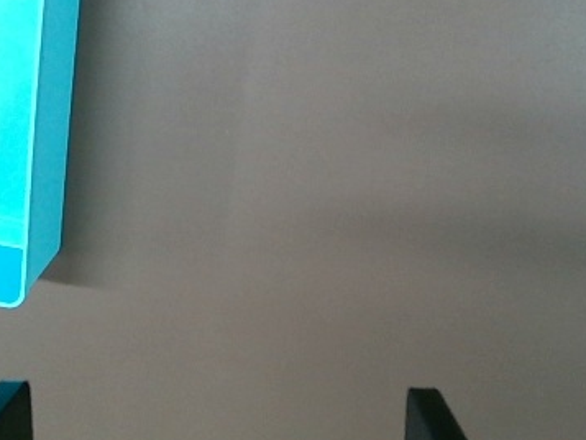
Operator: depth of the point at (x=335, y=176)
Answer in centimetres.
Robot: 58
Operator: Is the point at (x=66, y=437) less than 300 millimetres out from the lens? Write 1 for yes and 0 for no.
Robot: 0
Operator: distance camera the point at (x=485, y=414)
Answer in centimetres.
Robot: 65
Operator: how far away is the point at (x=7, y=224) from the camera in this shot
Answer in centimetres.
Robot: 61
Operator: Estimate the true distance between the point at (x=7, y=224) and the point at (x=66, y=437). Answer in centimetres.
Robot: 24
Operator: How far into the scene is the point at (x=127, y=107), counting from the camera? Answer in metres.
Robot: 0.57
